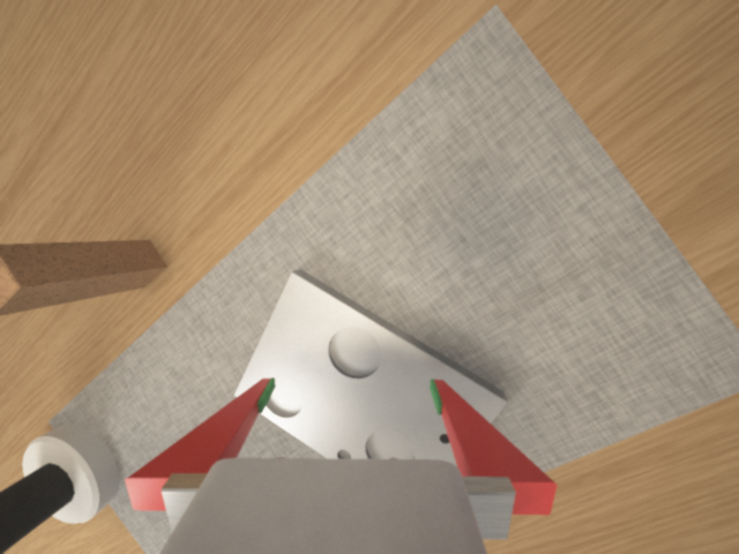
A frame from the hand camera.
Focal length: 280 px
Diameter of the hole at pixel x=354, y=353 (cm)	3.5
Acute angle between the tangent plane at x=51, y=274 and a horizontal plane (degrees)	90
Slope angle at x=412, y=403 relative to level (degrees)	0
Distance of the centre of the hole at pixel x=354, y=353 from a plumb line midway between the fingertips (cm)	0.8
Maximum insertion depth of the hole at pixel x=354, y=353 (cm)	0.4
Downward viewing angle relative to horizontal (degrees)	74
